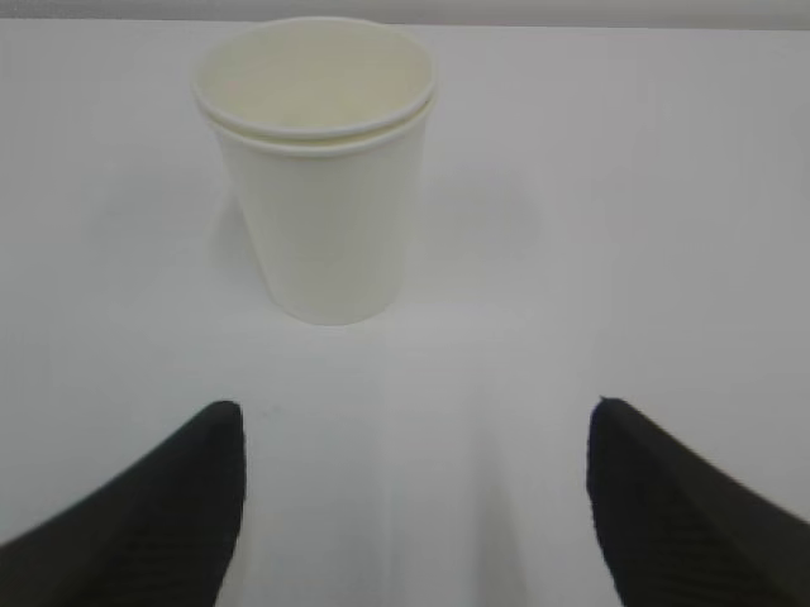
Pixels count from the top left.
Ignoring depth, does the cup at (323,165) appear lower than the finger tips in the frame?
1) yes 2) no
2) no
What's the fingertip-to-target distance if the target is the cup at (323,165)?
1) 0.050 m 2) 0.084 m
2) 0.084 m
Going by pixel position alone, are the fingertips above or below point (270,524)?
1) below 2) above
2) above
